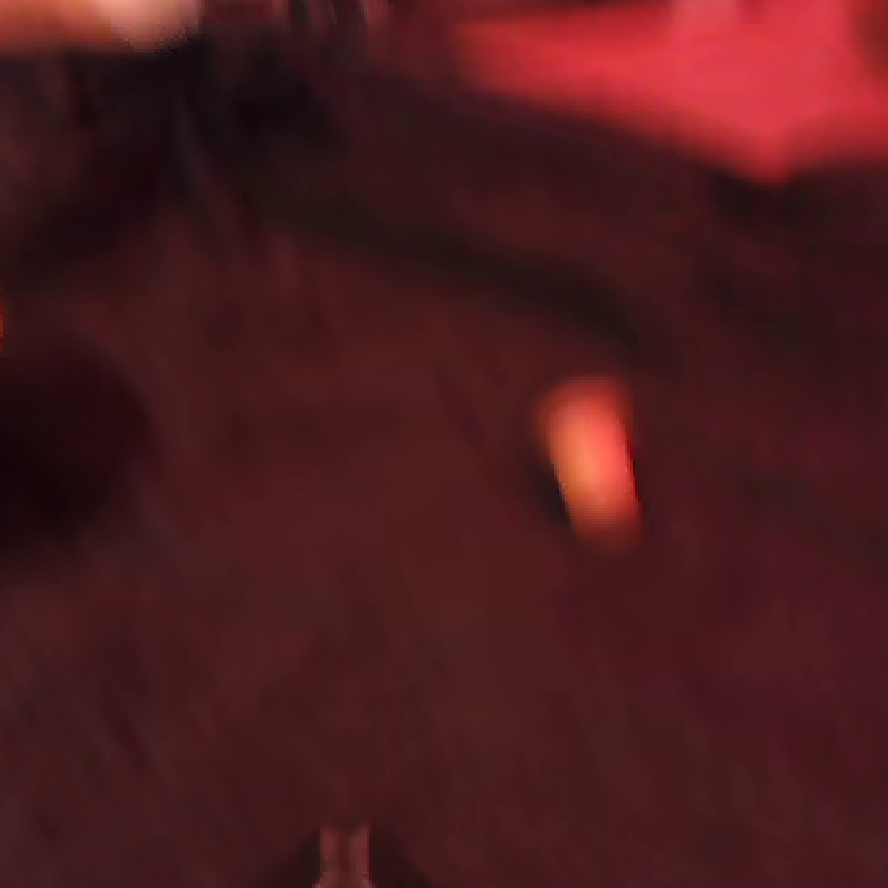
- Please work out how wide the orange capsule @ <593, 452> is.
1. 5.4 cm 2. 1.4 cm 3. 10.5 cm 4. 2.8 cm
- 4
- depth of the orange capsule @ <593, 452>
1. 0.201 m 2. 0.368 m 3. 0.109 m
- 2
